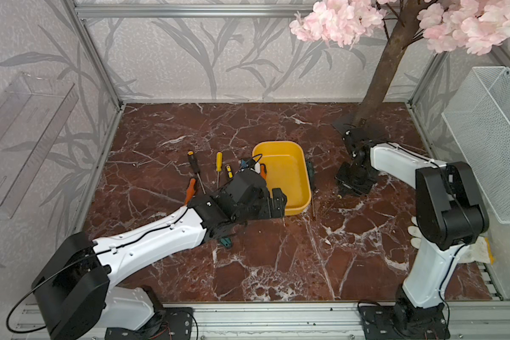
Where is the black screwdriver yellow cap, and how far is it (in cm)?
(191, 156), 104.7 cm
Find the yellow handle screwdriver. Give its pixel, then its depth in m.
(219, 158), 1.048 m
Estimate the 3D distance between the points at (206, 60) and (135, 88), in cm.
31.7
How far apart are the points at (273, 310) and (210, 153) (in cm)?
50.9
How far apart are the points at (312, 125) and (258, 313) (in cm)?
64.0
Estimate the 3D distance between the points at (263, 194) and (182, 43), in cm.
62.2
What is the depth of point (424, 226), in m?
0.55
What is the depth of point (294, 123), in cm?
116.7
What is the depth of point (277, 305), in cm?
78.9
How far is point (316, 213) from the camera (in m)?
0.93
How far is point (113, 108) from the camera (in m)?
1.25
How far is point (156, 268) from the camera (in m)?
0.84
